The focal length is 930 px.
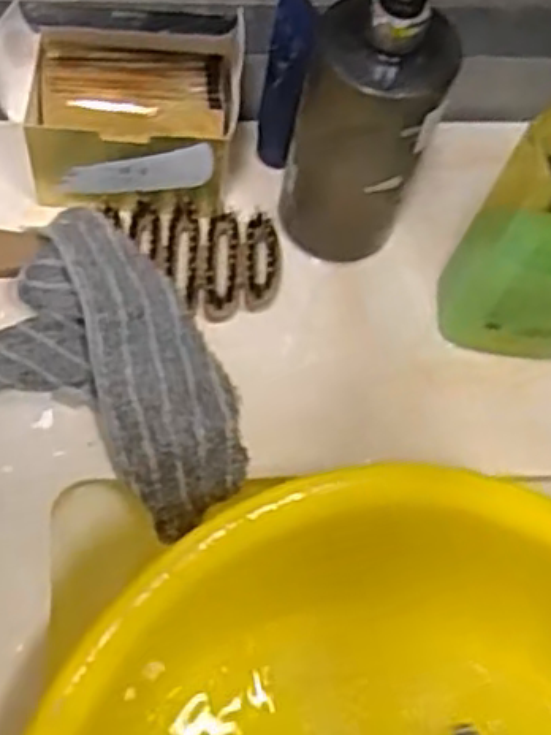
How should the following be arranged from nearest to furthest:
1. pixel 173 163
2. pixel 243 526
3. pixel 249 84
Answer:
pixel 243 526
pixel 173 163
pixel 249 84

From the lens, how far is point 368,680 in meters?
0.51

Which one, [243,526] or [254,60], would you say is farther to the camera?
[254,60]

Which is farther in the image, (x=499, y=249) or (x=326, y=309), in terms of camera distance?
(x=326, y=309)

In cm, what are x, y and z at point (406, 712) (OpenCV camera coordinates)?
(6.3, 16.8, 50.7)

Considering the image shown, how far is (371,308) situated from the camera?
0.51 meters

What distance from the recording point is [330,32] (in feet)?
1.39

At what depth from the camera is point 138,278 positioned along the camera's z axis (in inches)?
18.53

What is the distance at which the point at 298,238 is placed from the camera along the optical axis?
0.53 meters

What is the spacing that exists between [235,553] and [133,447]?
0.08 metres

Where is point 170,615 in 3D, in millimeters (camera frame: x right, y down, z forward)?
(-46, 103, 414)

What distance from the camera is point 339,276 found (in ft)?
1.72

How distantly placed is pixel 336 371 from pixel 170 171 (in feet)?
0.46

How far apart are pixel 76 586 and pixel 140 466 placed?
0.08 metres

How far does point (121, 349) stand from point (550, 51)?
305 millimetres

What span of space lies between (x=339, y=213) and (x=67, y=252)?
14.4cm

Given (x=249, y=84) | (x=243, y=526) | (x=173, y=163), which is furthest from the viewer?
(x=249, y=84)

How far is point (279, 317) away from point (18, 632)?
0.662 ft

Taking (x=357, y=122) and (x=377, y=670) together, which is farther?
(x=377, y=670)

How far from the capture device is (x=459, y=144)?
57.0 centimetres

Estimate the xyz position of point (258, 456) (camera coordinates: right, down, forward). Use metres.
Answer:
(-0.010, 0.045, 0.506)

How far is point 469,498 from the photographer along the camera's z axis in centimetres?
43.1

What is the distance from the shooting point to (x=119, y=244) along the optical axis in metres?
0.48
